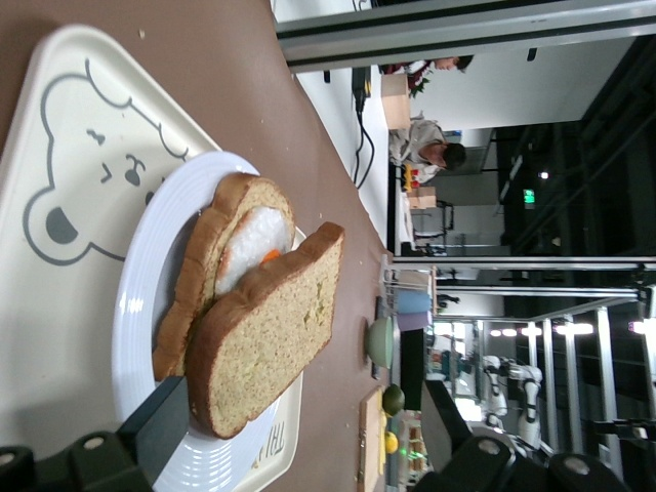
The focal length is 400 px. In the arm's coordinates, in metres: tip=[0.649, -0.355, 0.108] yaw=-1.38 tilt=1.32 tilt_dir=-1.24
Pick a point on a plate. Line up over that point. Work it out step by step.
Plate: at (138, 309)
Going straight down, the gripper lands at: (88, 384)
Error right in the image ≈ -0.001 m
Error up in the image ≈ 0.037 m
Image right, in the arm's axes = (cos(yaw), sin(yaw)) = (cos(-1.38), sin(-1.38)) = (0.190, -0.982)
Image up, in the arm's axes = (-sin(yaw), cos(yaw)) = (0.982, 0.190)
Move = error right × image right + error up × image up = -0.001 × (0.190, -0.982) + 0.037 × (0.982, 0.190) = (0.036, 0.008) m
New position = tip + move = (0.649, -0.355) + (0.036, 0.008) = (0.685, -0.347) m
Distance to move = √(0.036² + 0.008²) = 0.037 m
Lined up already (within 0.02 m)? 0.037 ≥ 0.02, so no
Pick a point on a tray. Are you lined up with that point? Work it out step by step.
Tray: at (62, 154)
Going straight down, the gripper lands at: (88, 384)
Error right in the image ≈ -0.018 m
Error up in the image ≈ 0.108 m
Image right, in the arm's axes = (cos(yaw), sin(yaw)) = (cos(-1.38), sin(-1.38)) = (0.190, -0.982)
Image up, in the arm's axes = (-sin(yaw), cos(yaw)) = (0.982, 0.190)
Move = error right × image right + error up × image up = -0.018 × (0.190, -0.982) + 0.108 × (0.982, 0.190) = (0.103, 0.038) m
New position = tip + move = (0.649, -0.355) + (0.103, 0.038) = (0.752, -0.317) m
Distance to move = √(0.103² + 0.038²) = 0.110 m
Lined up (within 0.02 m)? 0.110 ≥ 0.02, so no
